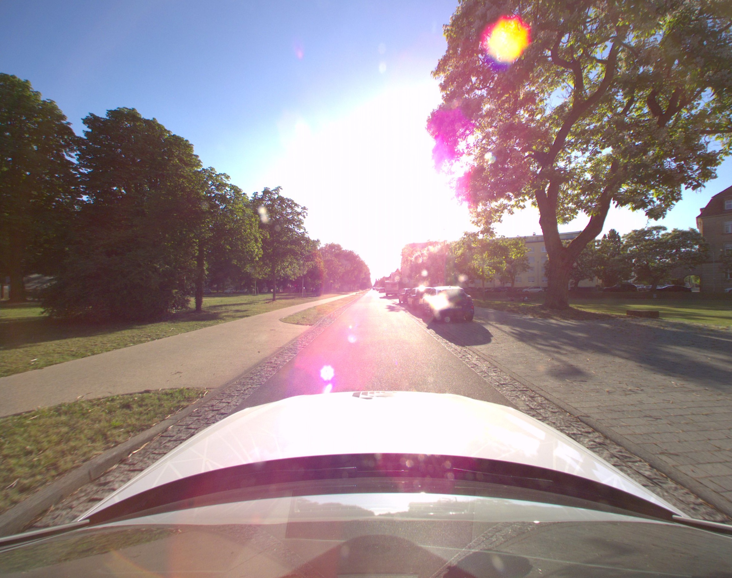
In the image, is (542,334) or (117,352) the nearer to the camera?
(117,352)

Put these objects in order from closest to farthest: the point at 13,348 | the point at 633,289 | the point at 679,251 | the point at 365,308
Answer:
the point at 13,348 → the point at 365,308 → the point at 679,251 → the point at 633,289

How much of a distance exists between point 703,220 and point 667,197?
62.5 metres

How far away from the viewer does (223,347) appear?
7001mm

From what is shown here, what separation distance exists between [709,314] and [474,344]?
81.8 ft

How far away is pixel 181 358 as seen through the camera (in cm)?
587

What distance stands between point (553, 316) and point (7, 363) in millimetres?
15621

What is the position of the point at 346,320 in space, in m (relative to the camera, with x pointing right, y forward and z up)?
(-1.18, 12.87, -1.53)

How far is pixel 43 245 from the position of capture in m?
26.0

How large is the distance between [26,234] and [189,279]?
2187 centimetres

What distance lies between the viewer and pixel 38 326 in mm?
8732

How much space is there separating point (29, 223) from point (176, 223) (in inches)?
769

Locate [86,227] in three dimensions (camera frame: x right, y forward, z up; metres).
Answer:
(-25.62, 24.67, 5.32)

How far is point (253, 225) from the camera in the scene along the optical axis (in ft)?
42.5

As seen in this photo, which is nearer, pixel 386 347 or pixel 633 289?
pixel 386 347

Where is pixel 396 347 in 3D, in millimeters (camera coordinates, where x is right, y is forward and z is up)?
(669, 7200, -1556)

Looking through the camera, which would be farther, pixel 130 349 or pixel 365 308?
pixel 365 308

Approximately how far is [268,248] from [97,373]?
18.1 meters

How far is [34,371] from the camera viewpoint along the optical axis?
15.5 feet

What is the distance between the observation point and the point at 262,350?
6.96 meters

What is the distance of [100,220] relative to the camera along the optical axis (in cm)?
2567

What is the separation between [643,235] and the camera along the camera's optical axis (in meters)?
42.1

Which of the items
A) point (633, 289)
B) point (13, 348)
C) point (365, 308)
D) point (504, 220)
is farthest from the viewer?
point (633, 289)
